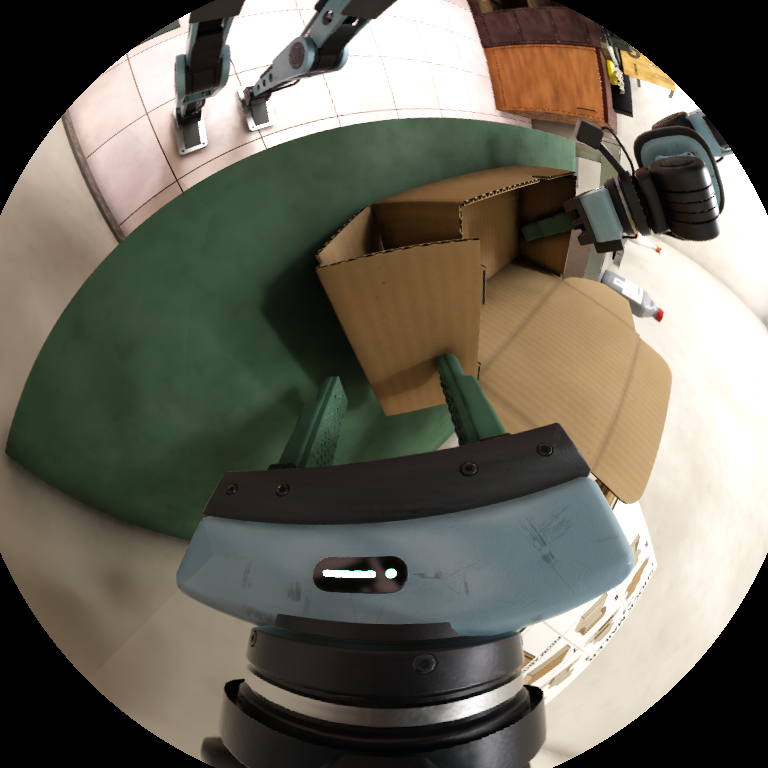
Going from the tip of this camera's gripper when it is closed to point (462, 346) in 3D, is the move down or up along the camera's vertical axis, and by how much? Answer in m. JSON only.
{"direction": "up", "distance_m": 0.019}

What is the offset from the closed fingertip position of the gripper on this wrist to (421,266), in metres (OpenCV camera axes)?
(0.012, -0.047, -0.055)

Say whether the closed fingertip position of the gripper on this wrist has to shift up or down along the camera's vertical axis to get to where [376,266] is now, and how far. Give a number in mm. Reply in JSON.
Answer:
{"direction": "up", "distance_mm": 46}

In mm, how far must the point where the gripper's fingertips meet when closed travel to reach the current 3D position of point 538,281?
251

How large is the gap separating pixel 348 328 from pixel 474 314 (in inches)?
2.54

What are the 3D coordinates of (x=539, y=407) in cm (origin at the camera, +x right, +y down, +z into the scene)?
(12.8, 1.9, 18.1)

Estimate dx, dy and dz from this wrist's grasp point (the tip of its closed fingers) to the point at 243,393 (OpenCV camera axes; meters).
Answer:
(-0.099, 0.009, 0.000)

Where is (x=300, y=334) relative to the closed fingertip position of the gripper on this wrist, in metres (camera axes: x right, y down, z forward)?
(-0.059, -0.030, 0.008)

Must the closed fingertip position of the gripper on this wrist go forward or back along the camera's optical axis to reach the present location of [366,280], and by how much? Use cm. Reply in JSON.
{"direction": "back", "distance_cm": 5.1}

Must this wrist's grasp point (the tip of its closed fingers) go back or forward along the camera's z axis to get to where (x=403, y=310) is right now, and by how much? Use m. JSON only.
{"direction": "back", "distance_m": 0.036}

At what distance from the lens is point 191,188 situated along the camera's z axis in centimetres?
6.8

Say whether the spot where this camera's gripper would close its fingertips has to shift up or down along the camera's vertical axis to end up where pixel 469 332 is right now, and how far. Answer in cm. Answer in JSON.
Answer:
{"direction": "up", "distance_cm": 2.6}

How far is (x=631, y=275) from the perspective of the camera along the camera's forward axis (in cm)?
68.5

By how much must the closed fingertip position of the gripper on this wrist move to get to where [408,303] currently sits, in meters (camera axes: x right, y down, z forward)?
(0.008, -0.035, -0.039)

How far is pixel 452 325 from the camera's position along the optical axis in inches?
4.97

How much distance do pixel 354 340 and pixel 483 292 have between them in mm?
70

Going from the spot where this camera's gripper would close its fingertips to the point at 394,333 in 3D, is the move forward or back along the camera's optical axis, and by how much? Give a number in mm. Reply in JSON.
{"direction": "back", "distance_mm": 25}

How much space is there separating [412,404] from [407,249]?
116 millimetres

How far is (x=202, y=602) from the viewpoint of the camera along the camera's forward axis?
0.110 ft

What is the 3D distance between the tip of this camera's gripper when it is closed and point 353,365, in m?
0.066
